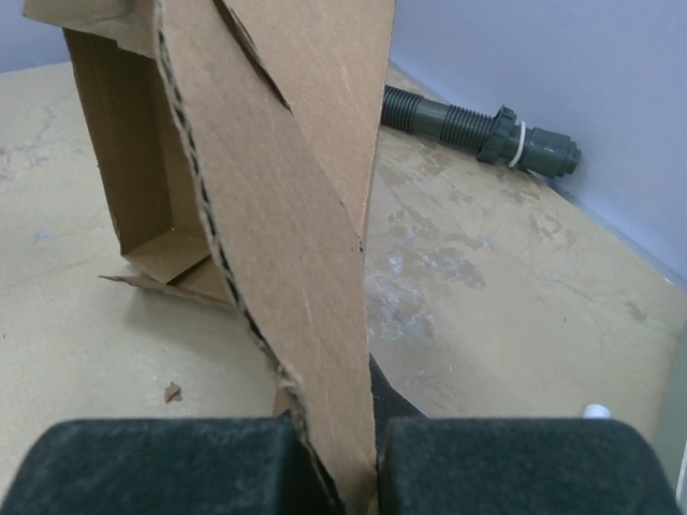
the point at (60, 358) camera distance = 37.1 cm.
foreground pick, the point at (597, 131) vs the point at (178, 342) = The point at (178, 342).
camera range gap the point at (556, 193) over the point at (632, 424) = 20.4 cm.
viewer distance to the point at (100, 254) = 44.3 cm.
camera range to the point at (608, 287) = 45.9 cm.
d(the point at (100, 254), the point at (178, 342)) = 13.0 cm.
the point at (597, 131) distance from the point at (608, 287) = 18.7 cm.
